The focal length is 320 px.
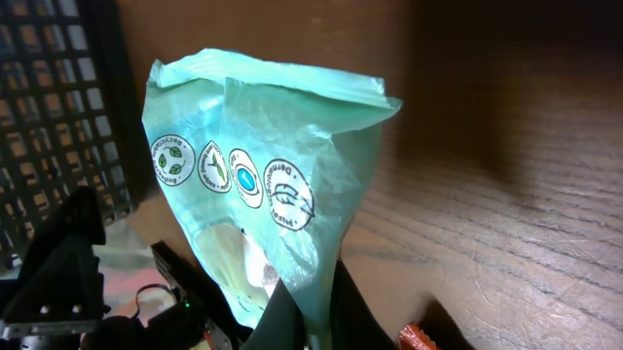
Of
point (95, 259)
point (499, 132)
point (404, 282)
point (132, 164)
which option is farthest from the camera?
point (132, 164)

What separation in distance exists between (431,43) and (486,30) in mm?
21

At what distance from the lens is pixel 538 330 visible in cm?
13.6

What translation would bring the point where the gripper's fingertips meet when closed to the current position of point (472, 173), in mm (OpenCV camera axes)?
(71, -35, 41)

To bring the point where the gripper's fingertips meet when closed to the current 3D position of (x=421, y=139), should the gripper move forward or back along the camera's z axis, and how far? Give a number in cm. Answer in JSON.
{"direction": "forward", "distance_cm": 5.3}

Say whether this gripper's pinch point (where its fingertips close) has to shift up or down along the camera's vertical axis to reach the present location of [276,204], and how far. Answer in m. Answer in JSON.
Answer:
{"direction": "up", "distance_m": 0.027}

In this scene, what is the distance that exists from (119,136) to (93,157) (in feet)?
0.135

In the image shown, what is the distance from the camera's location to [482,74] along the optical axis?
0.397 feet

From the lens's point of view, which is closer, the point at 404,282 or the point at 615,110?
the point at 615,110

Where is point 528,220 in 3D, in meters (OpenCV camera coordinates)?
(0.088, 0.019, 0.126)

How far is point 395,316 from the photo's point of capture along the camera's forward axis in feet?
0.648

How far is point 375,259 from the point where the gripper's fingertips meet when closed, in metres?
0.111

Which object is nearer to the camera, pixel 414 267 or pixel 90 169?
pixel 414 267

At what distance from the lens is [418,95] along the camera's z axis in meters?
0.142

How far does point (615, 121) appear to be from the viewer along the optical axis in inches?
3.88

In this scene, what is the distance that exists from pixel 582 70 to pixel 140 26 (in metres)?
0.392

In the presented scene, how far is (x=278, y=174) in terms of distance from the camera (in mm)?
80

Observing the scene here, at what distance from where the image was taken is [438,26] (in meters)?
0.127

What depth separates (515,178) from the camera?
0.407 ft

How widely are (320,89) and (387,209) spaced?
0.112 meters

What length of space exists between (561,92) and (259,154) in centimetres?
10.3

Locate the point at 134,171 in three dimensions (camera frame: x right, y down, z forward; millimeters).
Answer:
(-257, -3, 464)

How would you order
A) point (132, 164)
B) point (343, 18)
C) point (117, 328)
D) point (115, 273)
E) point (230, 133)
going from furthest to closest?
point (115, 273)
point (132, 164)
point (117, 328)
point (343, 18)
point (230, 133)

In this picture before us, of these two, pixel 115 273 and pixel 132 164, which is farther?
pixel 115 273

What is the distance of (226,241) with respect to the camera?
0.385ft

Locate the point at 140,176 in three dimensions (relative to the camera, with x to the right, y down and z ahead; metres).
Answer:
(-0.253, 0.004, 0.473)

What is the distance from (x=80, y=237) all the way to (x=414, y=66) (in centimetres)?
28.8
